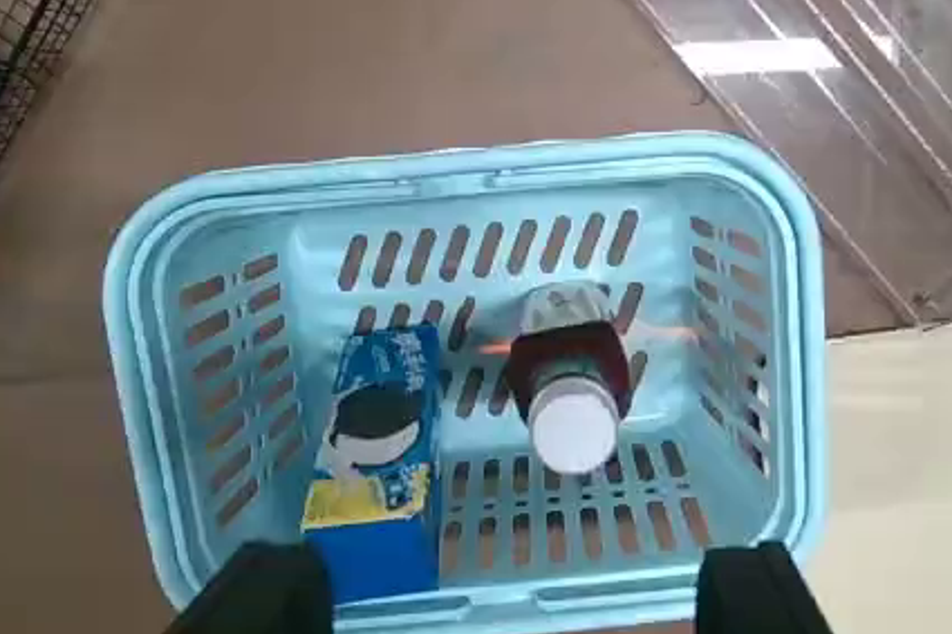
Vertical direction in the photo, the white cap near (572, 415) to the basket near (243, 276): up.
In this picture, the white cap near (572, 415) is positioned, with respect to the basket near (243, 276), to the right.
